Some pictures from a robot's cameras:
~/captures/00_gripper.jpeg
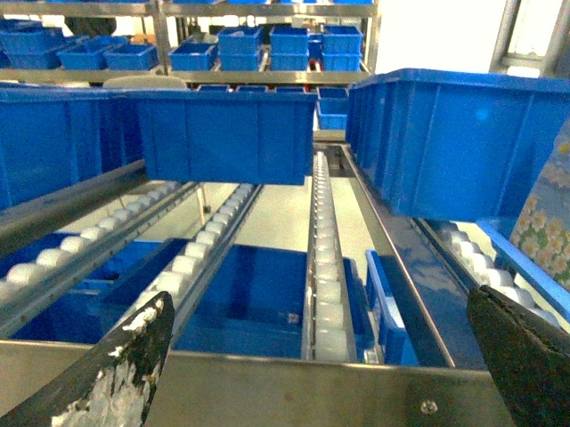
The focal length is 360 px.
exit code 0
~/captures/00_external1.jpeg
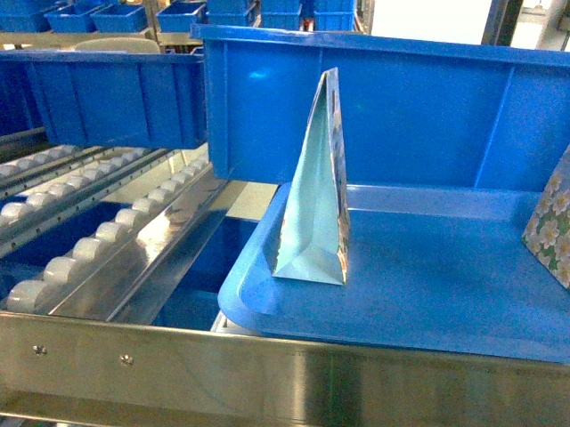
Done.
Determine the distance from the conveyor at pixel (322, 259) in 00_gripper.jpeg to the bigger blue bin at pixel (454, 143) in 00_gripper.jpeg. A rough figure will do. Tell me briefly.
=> Just about 20 centimetres.
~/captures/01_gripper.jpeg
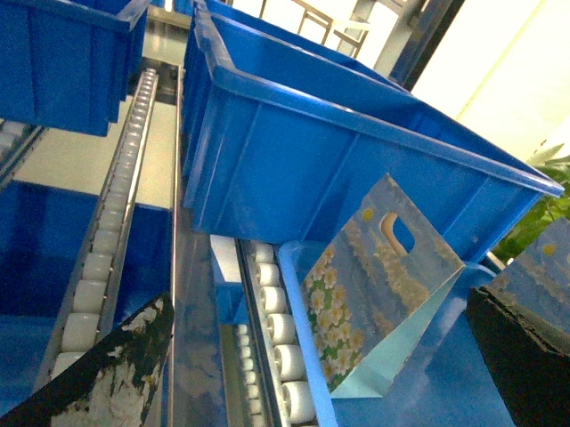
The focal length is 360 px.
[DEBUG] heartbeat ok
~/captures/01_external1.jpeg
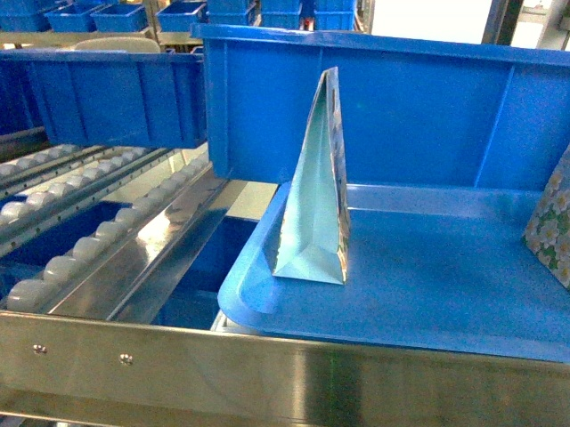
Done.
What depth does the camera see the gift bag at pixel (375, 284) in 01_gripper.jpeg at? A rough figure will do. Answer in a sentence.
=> That's 29 centimetres.
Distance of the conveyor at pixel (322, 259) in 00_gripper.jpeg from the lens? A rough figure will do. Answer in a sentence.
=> It's roughly 42 centimetres from the lens.
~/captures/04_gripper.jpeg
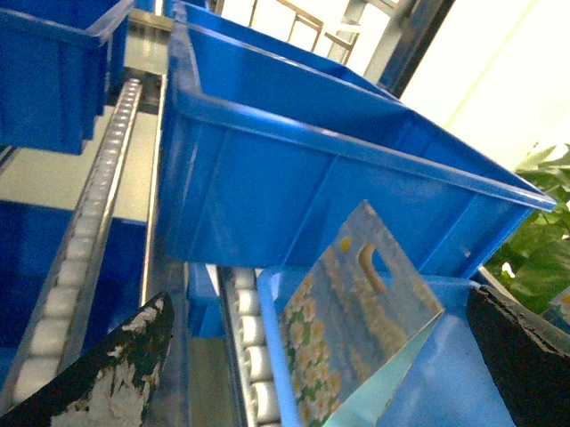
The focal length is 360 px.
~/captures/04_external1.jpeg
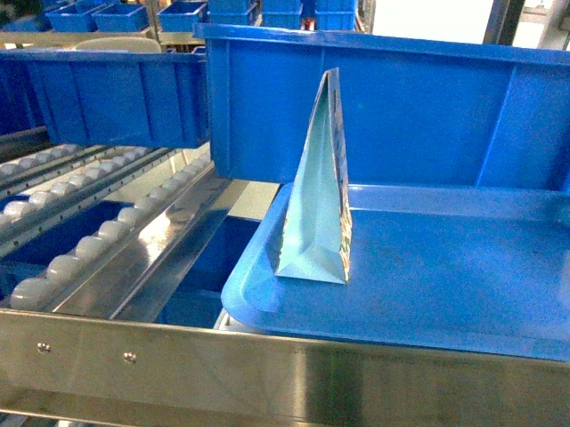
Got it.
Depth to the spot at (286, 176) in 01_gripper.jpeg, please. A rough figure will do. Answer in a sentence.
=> I'd say 36 centimetres.
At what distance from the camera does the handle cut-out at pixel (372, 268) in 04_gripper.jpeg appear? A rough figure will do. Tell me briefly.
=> Around 26 centimetres.
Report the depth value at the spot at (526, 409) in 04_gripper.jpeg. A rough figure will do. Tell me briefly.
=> 8 centimetres from the camera.
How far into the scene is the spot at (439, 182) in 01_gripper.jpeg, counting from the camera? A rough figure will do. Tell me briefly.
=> Close to 42 centimetres.
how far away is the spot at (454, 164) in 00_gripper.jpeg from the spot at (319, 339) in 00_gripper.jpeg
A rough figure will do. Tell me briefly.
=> roughly 27 centimetres
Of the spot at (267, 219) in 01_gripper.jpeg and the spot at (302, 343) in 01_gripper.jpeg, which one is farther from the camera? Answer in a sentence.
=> I think the spot at (267, 219) in 01_gripper.jpeg.
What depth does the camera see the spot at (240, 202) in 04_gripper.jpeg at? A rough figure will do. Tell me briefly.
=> Maybe 32 centimetres.
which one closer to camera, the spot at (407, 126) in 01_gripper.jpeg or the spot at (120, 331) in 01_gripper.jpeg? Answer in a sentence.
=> The closer one is the spot at (120, 331) in 01_gripper.jpeg.
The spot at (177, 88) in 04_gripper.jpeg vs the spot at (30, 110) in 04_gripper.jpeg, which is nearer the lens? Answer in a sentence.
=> It looks like the spot at (177, 88) in 04_gripper.jpeg is nearer.
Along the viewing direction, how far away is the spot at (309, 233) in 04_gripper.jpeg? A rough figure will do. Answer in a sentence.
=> That's 37 centimetres.
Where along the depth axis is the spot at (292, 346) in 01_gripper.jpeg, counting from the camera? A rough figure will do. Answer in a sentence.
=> That's 32 centimetres.
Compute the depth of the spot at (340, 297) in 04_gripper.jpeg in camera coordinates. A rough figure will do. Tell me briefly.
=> Close to 28 centimetres.
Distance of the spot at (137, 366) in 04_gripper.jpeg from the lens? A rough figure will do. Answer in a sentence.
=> It's roughly 8 centimetres from the lens.
